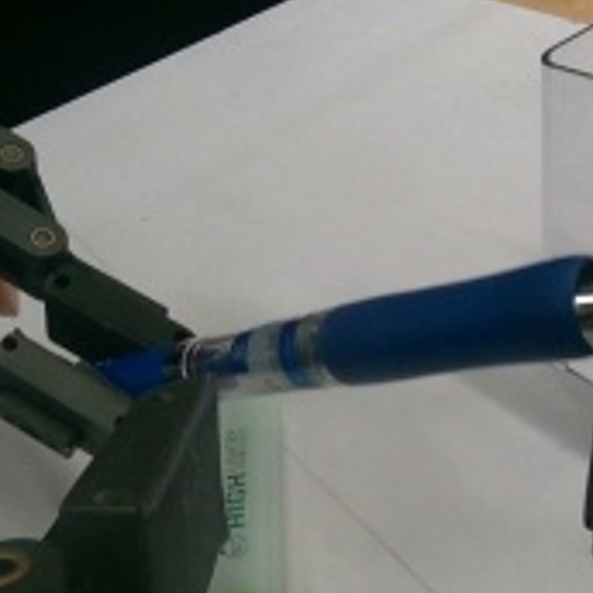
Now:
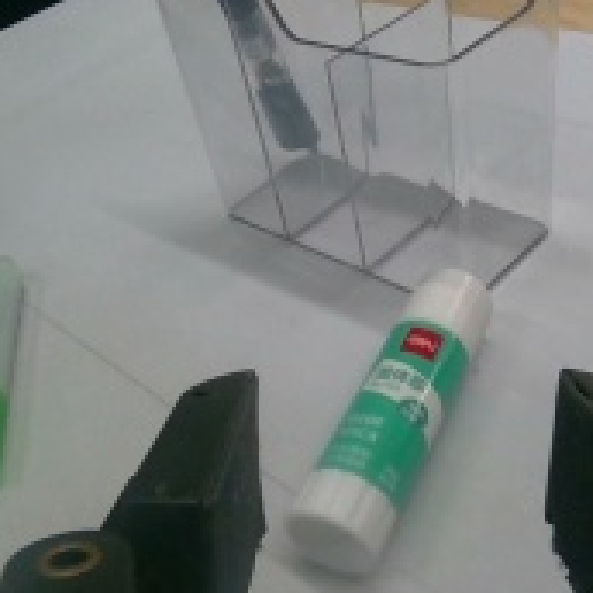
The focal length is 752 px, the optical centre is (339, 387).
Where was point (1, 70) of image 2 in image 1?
[214, 93]
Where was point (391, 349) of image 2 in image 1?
out of view
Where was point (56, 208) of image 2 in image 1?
[305, 303]
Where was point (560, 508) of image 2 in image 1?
on the gripper
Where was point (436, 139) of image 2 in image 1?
out of view
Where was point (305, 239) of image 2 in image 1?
out of view
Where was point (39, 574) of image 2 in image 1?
on the gripper
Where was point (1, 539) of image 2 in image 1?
out of view
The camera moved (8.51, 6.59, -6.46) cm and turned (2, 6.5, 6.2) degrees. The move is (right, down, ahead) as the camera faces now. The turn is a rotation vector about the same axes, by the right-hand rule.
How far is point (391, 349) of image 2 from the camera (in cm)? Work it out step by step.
Match in image 1: out of view, so can't triangulate
Depth by eye ≈ 21.2 cm
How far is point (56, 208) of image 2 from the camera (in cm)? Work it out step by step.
Match in image 1: (305, 303)
Lens distortion: small
With the camera's turn undone = (305, 303) rotated by (-2, -6.5, -6.2) degrees = (212, 337)
Disparity in x = 212 - 56 = 156 px
Pixels from centre = 212 - 339 = -127 px
Depth = (focal length · move right - pixels from centre · move ahead) / disparity = (752 · 8.51 - (-127) · (-6.46)) / 156 = (6399.52 - 820.42) / 156 = 5579.1 / 156 = 35.8 cm
